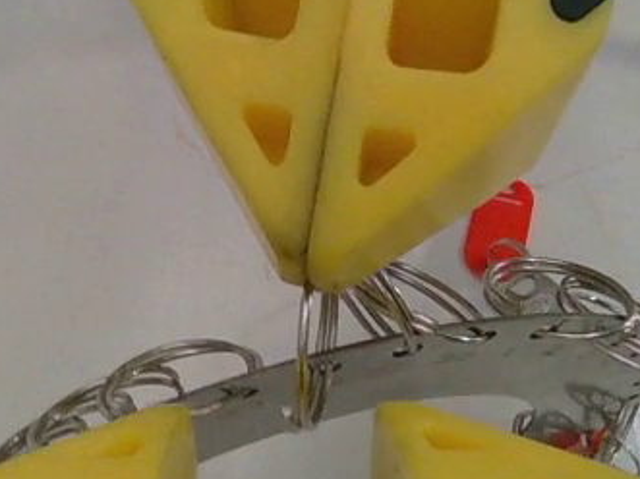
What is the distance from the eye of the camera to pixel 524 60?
0.241ft

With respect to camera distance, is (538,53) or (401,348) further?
(401,348)

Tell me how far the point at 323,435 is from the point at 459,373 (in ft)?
0.448

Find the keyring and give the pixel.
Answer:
(424, 366)

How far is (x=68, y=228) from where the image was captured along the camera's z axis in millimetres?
303

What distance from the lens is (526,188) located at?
1.006 ft

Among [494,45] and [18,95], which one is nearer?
[494,45]

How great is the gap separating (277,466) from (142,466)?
0.188 m

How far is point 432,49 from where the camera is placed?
84mm

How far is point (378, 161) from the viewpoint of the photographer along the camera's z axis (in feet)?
0.259

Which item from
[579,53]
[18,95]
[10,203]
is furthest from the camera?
[18,95]

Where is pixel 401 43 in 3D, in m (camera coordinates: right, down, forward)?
(0.009, -0.022, 0.083)

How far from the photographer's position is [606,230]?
303 mm

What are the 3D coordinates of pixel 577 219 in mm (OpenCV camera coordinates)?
(101, -9, 306)

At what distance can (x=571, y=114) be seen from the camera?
33.3 centimetres

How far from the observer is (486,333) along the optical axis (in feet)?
0.417

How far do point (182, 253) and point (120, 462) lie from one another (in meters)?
0.223

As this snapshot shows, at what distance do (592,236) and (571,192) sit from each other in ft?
0.069
